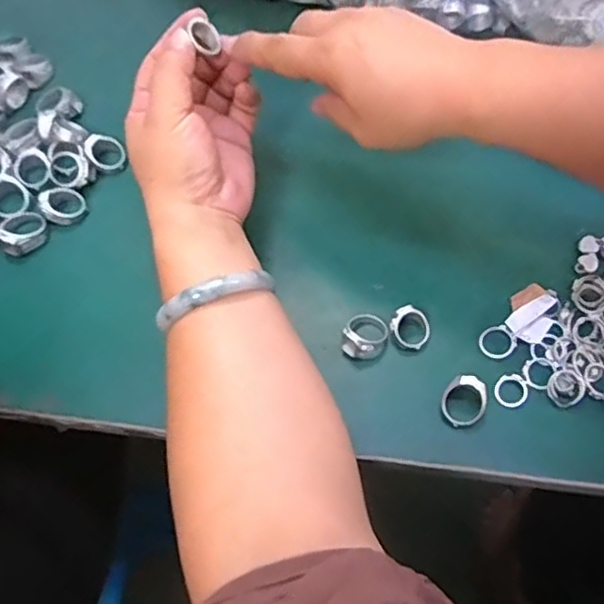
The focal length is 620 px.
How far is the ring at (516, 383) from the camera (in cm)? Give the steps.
Edge pixels: (493, 391), (528, 391)
Real size: about 2.2 cm
Size in the image = 528 - 493 = 35 px
Distance from the camera = focal length * real size / size in the image = 620 * 2.2 / 35 = 39.0 cm
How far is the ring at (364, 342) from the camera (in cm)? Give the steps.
Edge pixels: (342, 337), (389, 337)
Real size: about 2.8 cm
Size in the image = 389 - 342 = 47 px
Distance from the camera = focal length * real size / size in the image = 620 * 2.8 / 47 = 36.9 cm
